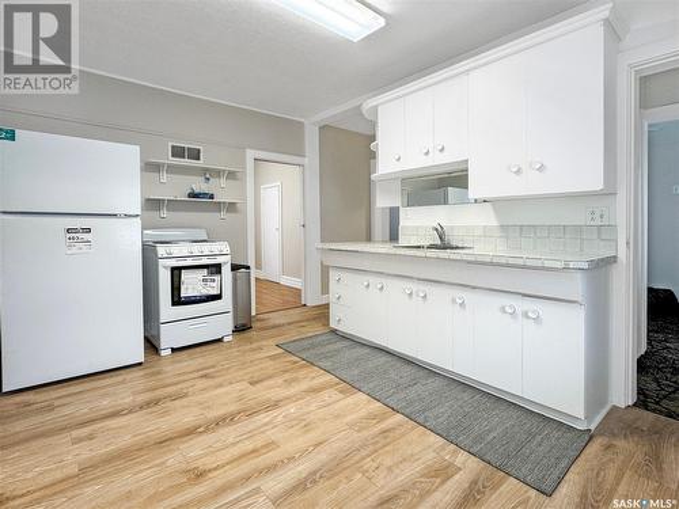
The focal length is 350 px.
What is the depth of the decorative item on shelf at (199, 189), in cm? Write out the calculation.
Edge pixels: (186, 193), (214, 193)
Real size ≈ 30.5 cm
Size in the image = 214 - 186 = 28 px
Depth = focal length × real size / size in the image = 350 × 30.5 / 28 = 381.2 cm
